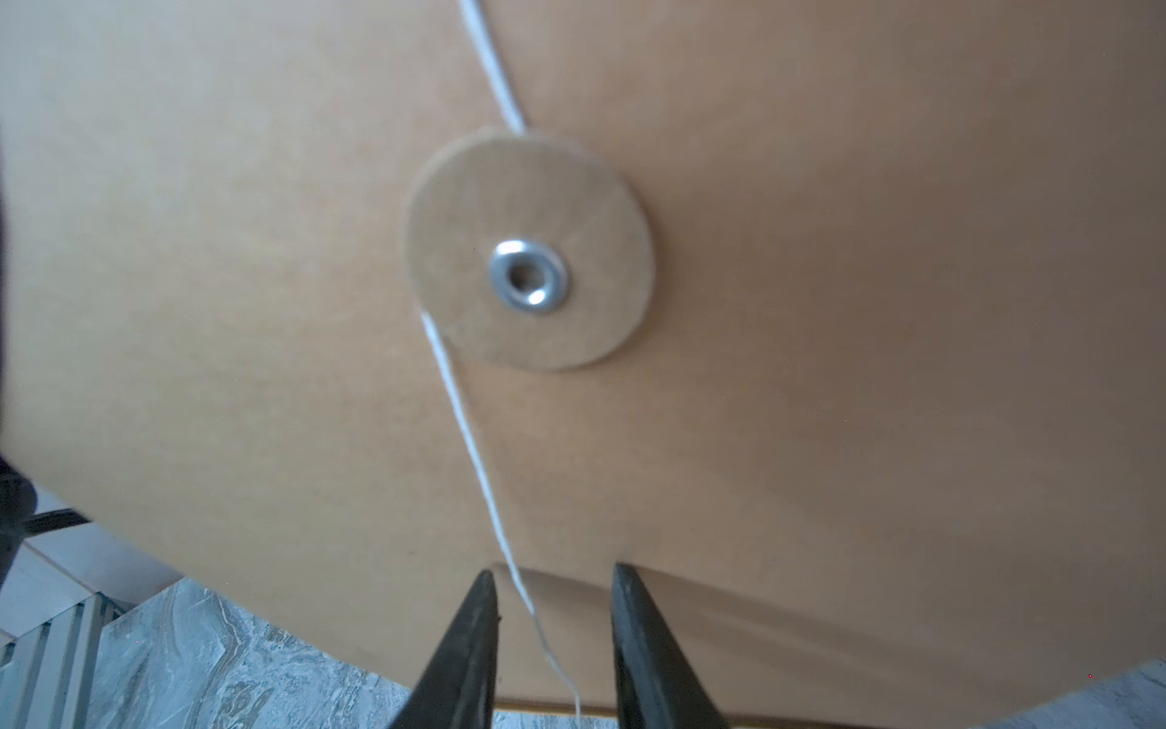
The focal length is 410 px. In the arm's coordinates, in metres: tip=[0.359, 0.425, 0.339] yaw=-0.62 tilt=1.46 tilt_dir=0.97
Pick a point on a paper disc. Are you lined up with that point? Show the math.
Paper disc: at (531, 252)
Going straight down, the gripper lands at: (562, 591)
Error right in the image ≈ 0.006 m (measured in the arm's xy plane; from this camera angle, the point appears left of the landing spot)
Error up in the image ≈ -0.002 m
Image right, in the arm's axes = (cos(yaw), sin(yaw)) = (cos(-0.62), sin(-0.62)) = (0.814, -0.581)
Image up, in the arm's axes = (-sin(yaw), cos(yaw)) = (0.581, 0.814)
Move = error right × image right + error up × image up = 0.006 × (0.814, -0.581) + (-0.002) × (0.581, 0.814) = (0.004, -0.005) m
New position = tip + move = (0.359, 0.425) + (0.004, -0.005) = (0.363, 0.420) m
Distance to move = √(0.004² + (-0.005)²) = 0.006 m
Lined up (within 0.02 m)? 0.006 < 0.02, so yes
